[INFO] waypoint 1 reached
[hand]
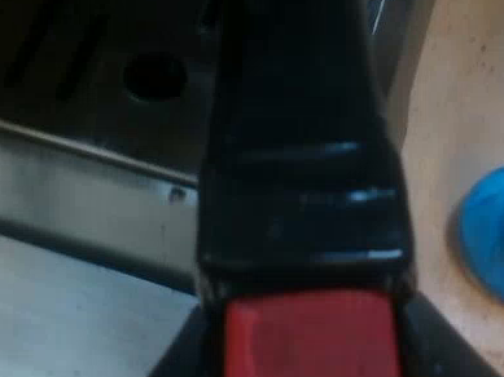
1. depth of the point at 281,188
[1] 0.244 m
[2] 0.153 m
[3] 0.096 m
3
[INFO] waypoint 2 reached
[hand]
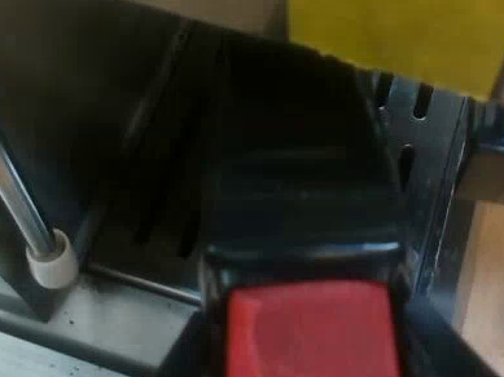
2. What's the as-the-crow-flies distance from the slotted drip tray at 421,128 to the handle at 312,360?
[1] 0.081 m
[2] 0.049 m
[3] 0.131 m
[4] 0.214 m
4
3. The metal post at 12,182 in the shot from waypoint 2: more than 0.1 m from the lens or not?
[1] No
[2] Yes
2
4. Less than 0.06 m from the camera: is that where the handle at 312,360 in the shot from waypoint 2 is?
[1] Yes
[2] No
2
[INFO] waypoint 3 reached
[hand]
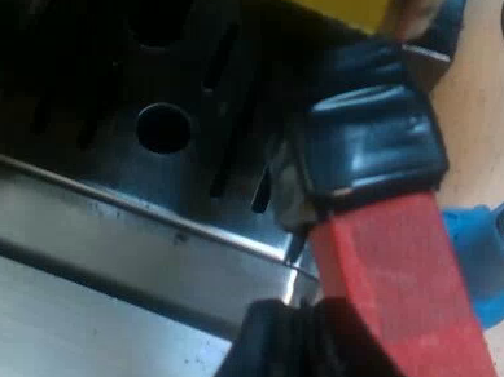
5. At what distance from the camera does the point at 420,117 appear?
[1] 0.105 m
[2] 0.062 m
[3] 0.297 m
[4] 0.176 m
4
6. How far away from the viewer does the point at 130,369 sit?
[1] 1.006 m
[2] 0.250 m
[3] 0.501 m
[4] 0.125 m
2
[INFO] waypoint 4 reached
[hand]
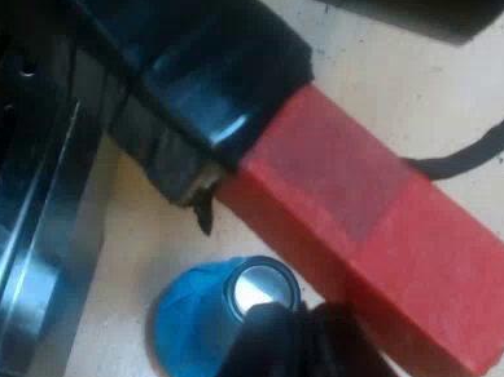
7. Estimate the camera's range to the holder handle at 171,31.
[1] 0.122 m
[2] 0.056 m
1
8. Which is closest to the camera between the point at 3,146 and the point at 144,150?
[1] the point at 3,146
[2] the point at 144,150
2
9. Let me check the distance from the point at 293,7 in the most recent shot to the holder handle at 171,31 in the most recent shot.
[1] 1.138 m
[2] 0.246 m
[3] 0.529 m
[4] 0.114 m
2
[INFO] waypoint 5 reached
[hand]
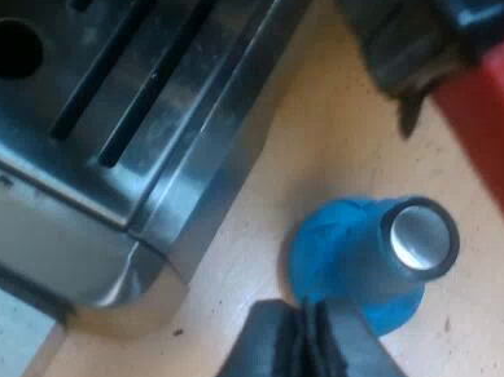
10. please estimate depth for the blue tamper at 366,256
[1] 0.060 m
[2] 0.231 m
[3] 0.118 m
2
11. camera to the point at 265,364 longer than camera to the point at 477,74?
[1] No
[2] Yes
1
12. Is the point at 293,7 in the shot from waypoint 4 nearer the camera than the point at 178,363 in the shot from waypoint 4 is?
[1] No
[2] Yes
1
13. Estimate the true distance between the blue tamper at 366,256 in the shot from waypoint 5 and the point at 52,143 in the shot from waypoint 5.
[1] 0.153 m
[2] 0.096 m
2
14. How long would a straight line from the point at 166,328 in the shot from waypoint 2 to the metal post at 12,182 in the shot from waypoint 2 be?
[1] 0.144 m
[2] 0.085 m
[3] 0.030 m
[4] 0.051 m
2
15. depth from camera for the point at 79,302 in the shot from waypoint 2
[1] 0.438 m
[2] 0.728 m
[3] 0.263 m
3
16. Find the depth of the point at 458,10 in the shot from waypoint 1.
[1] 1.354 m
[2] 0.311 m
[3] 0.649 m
2
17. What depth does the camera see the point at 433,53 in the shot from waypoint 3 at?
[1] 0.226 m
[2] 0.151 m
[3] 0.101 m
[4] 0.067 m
1
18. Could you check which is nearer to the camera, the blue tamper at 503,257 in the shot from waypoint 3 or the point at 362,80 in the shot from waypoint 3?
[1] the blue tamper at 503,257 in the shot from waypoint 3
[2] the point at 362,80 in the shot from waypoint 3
2
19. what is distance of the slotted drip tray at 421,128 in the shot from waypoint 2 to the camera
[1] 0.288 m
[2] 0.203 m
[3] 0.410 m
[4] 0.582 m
1
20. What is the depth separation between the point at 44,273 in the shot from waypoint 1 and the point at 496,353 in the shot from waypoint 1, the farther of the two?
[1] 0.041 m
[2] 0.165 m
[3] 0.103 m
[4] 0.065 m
1
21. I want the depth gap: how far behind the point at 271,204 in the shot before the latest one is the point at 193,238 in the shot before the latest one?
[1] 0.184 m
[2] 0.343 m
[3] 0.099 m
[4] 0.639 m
1
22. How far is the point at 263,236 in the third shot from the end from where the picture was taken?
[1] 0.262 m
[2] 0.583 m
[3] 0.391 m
1
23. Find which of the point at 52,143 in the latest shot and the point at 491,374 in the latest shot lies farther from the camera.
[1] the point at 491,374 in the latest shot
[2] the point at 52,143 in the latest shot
1
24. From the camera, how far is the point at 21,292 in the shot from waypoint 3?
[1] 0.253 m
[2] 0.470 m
1
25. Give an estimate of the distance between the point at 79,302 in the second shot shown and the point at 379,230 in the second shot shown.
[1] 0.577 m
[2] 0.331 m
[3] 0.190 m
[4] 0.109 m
3
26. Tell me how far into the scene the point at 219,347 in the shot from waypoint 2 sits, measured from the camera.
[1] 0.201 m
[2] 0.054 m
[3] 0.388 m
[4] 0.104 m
4
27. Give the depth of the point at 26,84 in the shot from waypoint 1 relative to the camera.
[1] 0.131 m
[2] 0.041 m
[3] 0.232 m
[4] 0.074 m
3
